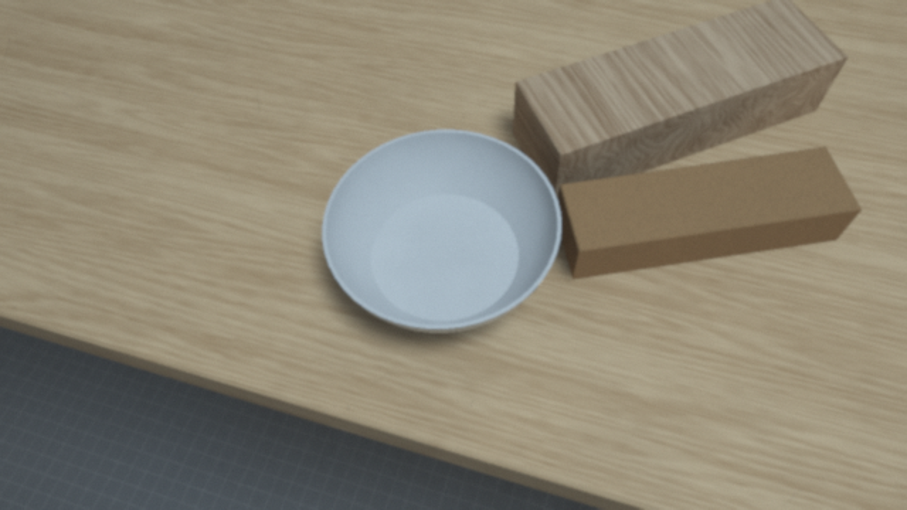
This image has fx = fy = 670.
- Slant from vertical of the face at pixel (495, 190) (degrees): 37°
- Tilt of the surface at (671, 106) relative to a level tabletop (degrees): 1°
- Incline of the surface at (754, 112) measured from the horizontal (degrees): 90°
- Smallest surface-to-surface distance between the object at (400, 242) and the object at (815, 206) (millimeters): 9 mm
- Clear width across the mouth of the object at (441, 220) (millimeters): 129 mm
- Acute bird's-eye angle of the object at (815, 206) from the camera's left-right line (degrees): 8°
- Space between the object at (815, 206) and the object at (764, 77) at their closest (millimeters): 9 mm
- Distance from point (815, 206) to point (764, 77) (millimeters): 88 mm
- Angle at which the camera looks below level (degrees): 59°
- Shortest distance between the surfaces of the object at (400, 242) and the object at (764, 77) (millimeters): 13 mm
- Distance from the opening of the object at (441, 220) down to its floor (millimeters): 37 mm
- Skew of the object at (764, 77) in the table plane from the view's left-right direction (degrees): 21°
